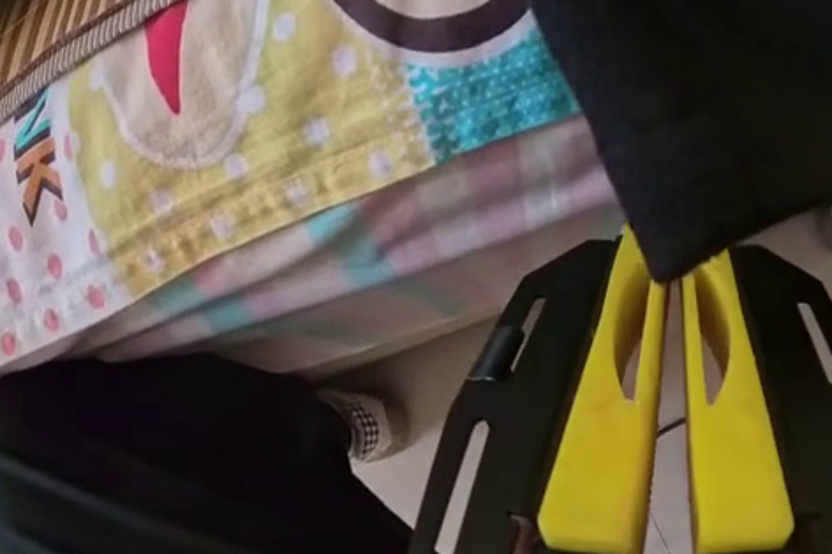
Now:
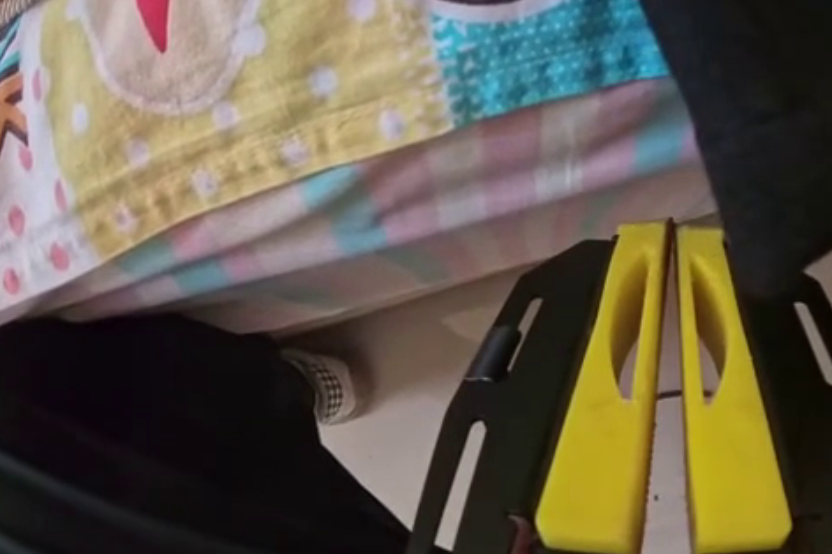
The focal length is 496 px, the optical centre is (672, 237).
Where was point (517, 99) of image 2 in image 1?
[491, 133]
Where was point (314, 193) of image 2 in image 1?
[320, 230]
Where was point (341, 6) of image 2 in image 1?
[327, 63]
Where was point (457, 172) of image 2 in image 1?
[447, 204]
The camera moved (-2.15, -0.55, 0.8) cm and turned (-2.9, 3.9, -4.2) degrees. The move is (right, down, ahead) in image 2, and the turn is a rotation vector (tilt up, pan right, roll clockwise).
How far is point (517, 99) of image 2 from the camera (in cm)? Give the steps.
In image 1: (491, 133)
Lens distortion: too large to triangulate
Depth ≈ 14.6 cm
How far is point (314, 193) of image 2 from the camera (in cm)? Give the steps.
In image 1: (320, 230)
Lens distortion: too large to triangulate
Depth ≈ 13.4 cm
